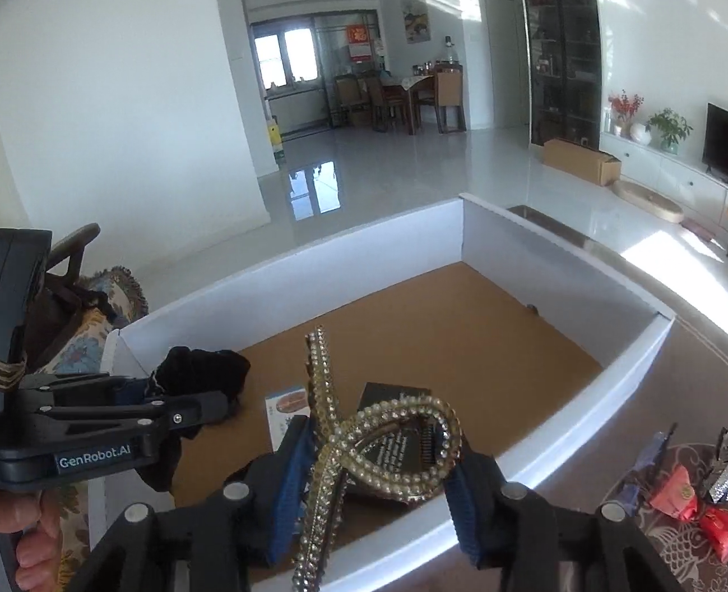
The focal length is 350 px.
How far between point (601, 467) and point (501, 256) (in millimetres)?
272

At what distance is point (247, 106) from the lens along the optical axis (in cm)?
286.0

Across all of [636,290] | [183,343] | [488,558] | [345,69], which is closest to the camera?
[488,558]

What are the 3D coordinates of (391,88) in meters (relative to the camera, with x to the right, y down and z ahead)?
(0.326, -2.640, 3.806)

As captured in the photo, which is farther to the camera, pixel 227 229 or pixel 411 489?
pixel 227 229

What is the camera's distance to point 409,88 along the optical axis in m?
3.509

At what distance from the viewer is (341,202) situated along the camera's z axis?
230.5 centimetres

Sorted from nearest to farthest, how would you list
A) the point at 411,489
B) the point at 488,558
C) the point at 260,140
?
the point at 488,558 < the point at 411,489 < the point at 260,140

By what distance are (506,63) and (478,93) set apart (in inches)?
24.05

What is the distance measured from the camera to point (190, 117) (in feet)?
4.965

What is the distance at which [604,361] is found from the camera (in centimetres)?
29.1

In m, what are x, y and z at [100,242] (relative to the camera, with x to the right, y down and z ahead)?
(-1.509, -0.358, 1.543)

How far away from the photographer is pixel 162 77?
4.289 ft

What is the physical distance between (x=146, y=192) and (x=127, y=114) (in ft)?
1.558

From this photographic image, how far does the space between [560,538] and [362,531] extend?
199 millimetres

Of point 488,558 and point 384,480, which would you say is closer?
point 488,558

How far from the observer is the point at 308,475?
0.096 m

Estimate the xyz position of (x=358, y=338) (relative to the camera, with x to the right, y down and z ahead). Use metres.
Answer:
(-0.006, 0.047, 0.384)

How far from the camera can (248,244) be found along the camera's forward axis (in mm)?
1973

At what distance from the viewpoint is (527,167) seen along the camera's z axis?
8.432 feet

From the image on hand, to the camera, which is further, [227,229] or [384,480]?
[227,229]

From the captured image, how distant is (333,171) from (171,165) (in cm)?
167.2

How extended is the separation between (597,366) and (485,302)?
0.515 ft
